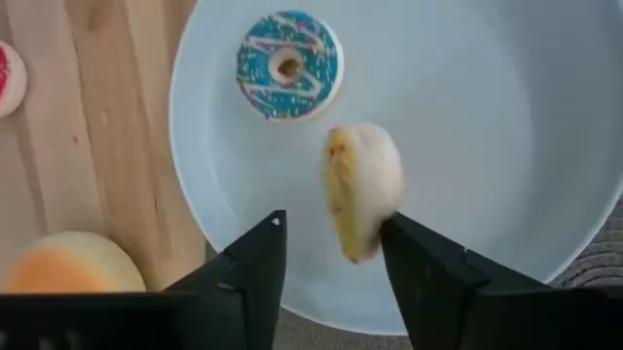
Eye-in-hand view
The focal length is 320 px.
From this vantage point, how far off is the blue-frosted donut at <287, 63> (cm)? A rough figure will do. That's 14 cm.
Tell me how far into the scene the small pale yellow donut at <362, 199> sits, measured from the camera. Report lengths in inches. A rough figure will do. Roughly 4 in.
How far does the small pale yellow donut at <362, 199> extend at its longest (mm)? 45 mm or so.
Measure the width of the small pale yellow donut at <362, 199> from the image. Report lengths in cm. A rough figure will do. Roughly 3 cm.
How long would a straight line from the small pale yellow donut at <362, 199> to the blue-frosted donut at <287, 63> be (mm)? Just about 70 mm.
